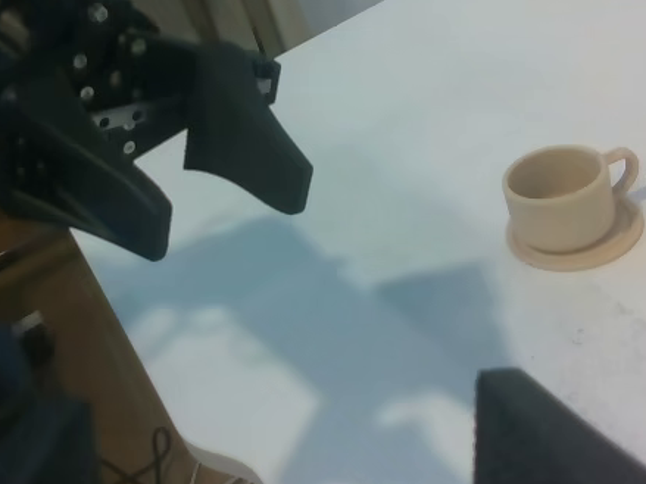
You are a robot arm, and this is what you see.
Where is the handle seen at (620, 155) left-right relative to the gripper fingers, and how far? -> Right by 22.0 cm.
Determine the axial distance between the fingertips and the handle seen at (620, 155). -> 37.3 cm.
